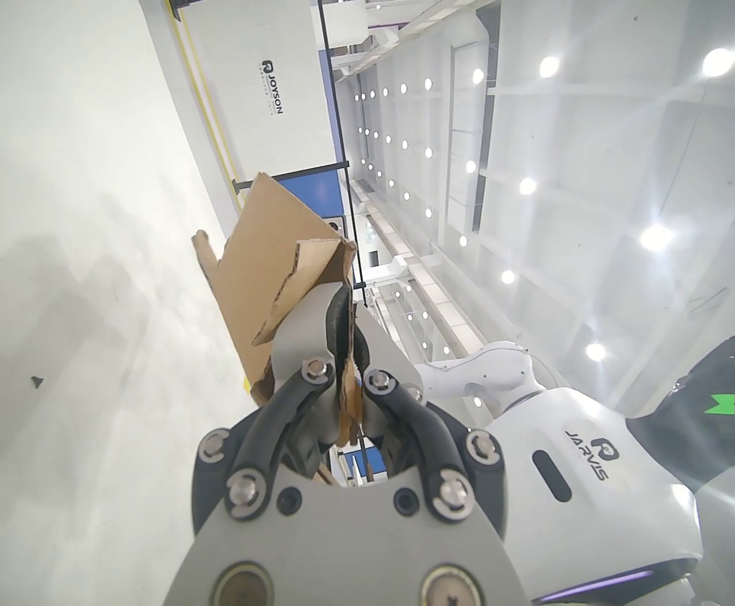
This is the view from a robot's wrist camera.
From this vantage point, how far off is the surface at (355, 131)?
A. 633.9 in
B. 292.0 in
B
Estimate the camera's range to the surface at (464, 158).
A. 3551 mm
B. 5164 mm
B
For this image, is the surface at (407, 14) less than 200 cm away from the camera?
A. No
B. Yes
A
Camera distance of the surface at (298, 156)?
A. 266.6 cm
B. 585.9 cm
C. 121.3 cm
A
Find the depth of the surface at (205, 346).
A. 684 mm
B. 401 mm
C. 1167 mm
B
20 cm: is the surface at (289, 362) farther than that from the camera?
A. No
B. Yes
A
